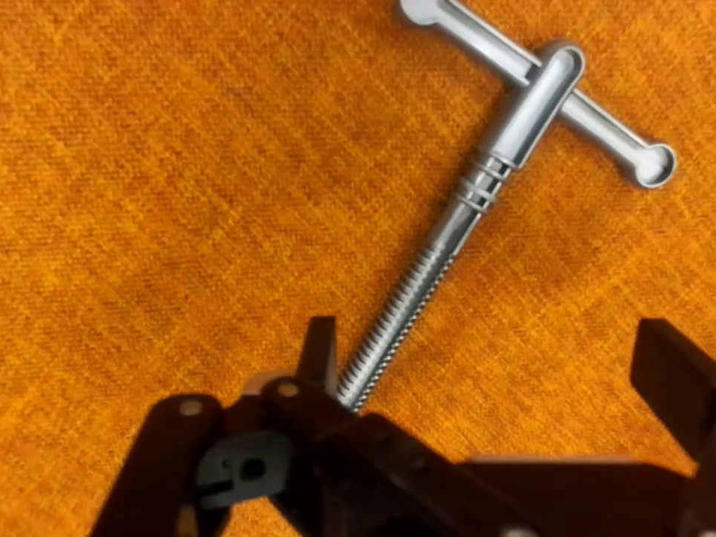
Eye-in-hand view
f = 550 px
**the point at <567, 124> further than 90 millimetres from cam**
Yes

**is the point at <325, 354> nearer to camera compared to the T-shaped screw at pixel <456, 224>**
Yes

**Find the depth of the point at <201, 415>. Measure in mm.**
Around 106 millimetres

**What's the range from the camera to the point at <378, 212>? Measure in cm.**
Around 19.5 centimetres

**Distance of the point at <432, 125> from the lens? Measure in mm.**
Around 189 millimetres

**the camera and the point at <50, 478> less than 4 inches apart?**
No

